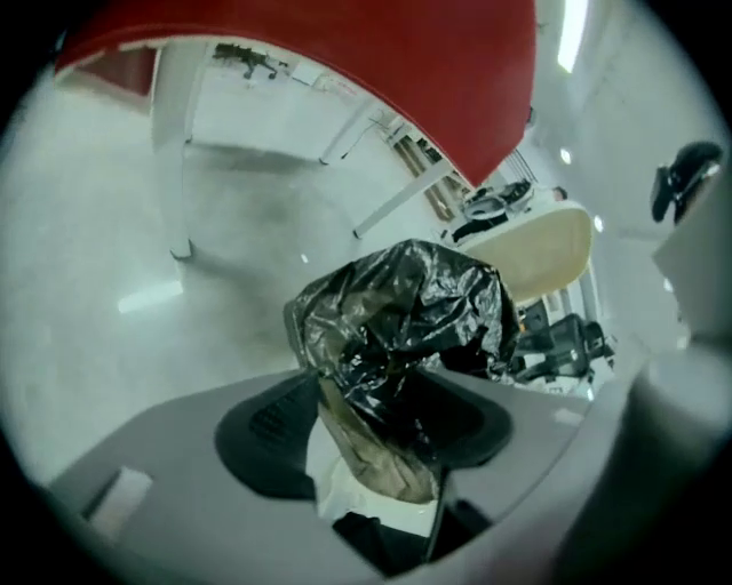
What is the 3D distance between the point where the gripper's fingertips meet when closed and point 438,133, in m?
0.43

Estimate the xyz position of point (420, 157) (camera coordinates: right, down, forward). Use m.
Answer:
(1.020, -2.532, 2.800)

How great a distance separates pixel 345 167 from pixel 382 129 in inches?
80.73

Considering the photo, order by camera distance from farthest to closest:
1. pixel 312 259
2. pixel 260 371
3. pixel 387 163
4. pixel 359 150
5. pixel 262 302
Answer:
pixel 387 163
pixel 359 150
pixel 312 259
pixel 262 302
pixel 260 371

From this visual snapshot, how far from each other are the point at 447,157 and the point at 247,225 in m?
0.63

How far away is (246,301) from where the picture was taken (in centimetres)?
40.7

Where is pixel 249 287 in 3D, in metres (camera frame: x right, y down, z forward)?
(-0.326, 0.000, 0.425)

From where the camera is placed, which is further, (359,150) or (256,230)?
(359,150)

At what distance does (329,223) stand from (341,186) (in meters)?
0.33

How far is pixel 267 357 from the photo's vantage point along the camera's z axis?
395mm

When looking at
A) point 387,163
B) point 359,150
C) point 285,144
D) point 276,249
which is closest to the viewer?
point 276,249

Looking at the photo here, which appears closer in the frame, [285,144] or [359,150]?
[285,144]

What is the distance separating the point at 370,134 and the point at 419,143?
2.06 m

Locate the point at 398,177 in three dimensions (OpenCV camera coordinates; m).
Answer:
(0.366, -1.304, 1.827)

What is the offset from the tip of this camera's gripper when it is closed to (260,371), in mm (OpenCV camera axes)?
(-279, 161, 259)

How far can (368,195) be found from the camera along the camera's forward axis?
1.07 meters

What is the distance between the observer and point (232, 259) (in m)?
0.41

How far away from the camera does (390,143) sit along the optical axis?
2307 mm

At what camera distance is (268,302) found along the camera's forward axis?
44.7 cm

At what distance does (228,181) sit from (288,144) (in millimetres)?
466

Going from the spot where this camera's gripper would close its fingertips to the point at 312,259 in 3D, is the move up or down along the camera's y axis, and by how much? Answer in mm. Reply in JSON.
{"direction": "up", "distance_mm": 153}

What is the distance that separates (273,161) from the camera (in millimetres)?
609

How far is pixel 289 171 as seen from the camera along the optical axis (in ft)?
2.16

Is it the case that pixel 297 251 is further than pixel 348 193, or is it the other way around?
pixel 348 193

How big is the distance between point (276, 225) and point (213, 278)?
278 millimetres

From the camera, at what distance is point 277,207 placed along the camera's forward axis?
565 millimetres

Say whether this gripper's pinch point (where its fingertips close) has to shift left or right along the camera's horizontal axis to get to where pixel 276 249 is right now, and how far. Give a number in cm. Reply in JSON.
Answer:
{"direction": "left", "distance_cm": 30.5}
